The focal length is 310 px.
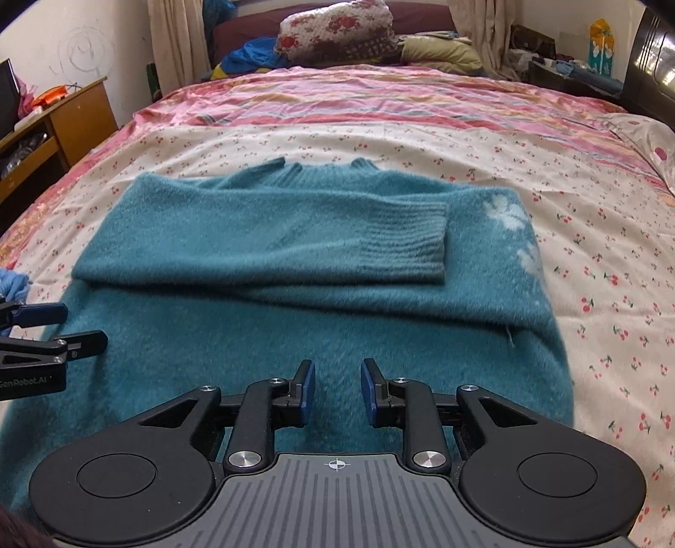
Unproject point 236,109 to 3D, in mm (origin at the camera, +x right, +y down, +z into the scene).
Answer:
(-228, -408, 594)

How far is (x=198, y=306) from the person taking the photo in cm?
21.0

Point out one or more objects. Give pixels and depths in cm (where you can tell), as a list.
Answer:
- fuzzy teal sweater [295,235]: 23.6 cm
- dark headboard [650,76]
- wooden desk [63,118]

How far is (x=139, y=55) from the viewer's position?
1415 millimetres

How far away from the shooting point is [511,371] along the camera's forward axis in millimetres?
162

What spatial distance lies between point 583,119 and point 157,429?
98.9 cm

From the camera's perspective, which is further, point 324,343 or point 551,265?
point 551,265

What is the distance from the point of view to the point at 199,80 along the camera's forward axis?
1.625 metres

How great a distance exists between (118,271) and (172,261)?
6.2cm

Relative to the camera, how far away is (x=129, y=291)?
22.2 centimetres

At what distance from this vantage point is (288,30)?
1.143 m

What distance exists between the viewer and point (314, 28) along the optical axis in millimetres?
1108

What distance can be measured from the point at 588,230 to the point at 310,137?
38.6 cm

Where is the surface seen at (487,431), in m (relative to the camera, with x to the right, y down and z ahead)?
(0.035, 0.033, 0.063)

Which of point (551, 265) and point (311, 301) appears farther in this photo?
point (551, 265)

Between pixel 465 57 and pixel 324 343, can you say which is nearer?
pixel 324 343

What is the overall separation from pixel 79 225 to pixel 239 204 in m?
0.287

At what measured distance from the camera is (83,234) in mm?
324
